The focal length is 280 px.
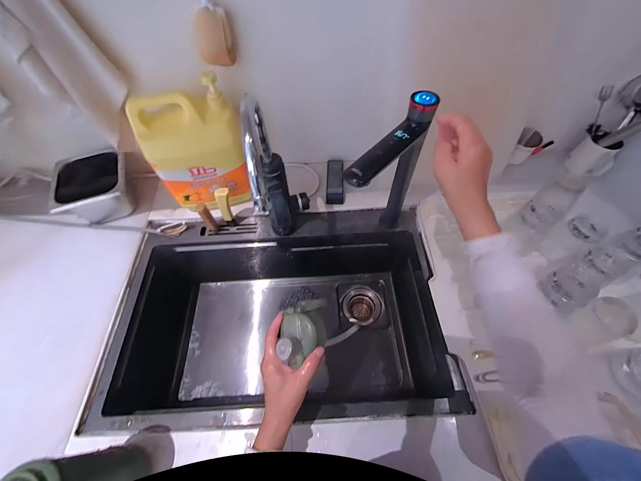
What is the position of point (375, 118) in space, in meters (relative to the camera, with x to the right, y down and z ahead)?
(0.142, -0.318, 0.727)

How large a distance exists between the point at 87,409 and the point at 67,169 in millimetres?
541

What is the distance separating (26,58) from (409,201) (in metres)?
0.782

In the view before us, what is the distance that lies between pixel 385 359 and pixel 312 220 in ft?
1.314

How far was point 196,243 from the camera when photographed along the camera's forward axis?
0.694 metres

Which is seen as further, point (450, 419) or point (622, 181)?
point (622, 181)

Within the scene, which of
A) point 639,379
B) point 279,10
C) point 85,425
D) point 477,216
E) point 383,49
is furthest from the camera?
point 383,49

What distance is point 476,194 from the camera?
1.074ft

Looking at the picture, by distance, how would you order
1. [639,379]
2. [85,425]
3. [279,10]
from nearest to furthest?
[639,379]
[85,425]
[279,10]

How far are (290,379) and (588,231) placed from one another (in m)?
0.629

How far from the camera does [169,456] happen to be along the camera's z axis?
0.441 meters

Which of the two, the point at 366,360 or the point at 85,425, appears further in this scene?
the point at 366,360

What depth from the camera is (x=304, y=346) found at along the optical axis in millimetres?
389

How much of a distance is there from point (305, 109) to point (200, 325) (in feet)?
2.123

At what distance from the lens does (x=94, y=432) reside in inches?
18.59

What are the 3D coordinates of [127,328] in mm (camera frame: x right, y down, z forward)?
(-401, 182, 580)

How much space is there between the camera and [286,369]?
381 millimetres

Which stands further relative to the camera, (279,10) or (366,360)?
(366,360)

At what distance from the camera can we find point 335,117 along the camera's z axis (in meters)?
0.732

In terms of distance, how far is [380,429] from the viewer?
0.468 meters

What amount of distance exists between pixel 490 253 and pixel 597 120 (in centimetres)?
68.0

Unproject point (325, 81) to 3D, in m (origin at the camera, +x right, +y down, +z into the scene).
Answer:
(0.013, -0.393, 0.690)

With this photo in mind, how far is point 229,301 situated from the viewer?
0.820 m
